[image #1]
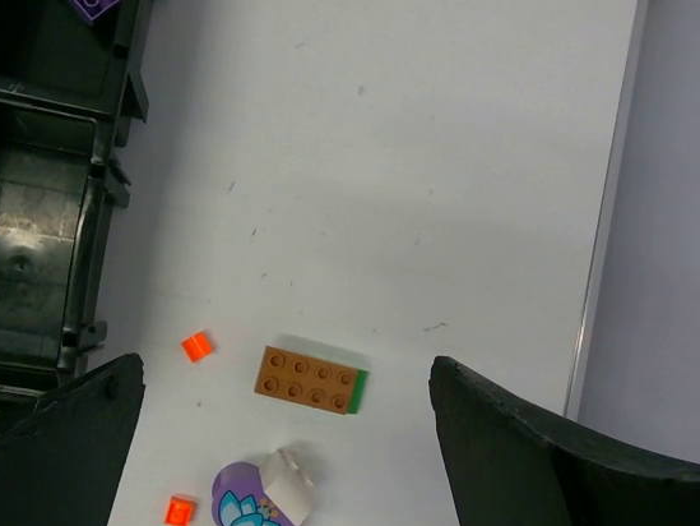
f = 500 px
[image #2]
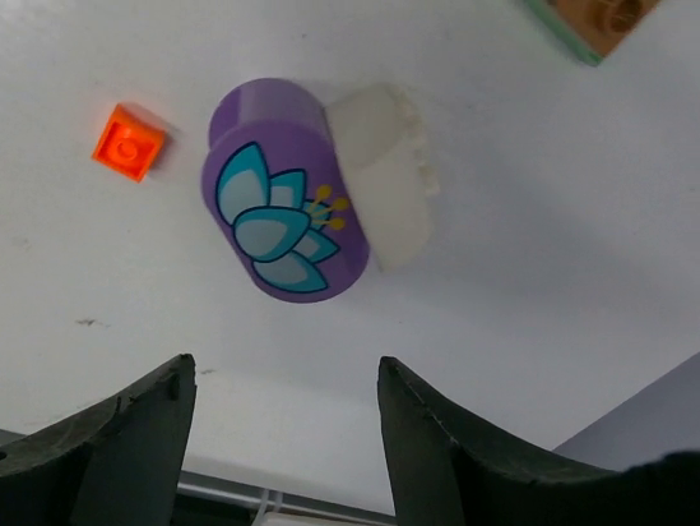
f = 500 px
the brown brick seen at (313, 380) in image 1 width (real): 33 millimeters
